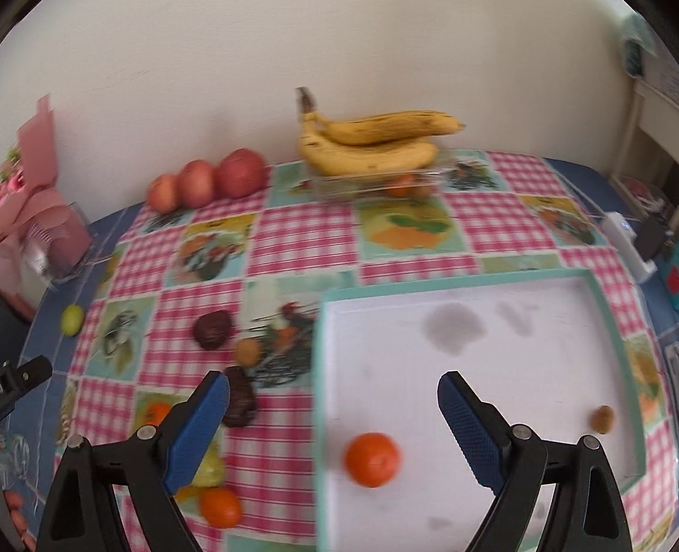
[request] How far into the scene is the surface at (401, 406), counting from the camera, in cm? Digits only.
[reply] 19.4
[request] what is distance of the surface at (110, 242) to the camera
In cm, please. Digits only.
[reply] 40.8
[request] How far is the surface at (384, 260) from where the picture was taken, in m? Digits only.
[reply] 0.280
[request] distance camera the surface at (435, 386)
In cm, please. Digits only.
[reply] 20.0
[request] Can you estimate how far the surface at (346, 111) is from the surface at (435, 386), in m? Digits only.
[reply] 0.400
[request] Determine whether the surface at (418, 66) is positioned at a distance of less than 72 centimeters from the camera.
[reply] yes
